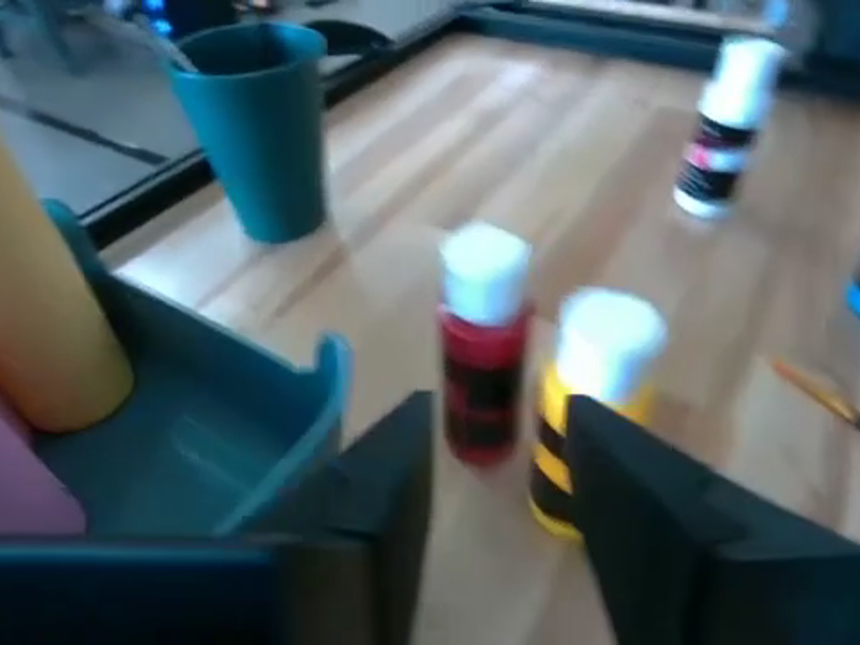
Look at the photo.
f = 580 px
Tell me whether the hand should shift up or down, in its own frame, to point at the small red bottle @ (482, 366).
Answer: down
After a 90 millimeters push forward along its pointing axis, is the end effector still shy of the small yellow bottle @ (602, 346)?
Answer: no
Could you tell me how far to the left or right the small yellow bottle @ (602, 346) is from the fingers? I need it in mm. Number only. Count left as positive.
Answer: -31
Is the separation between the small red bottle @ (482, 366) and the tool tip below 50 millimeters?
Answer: no
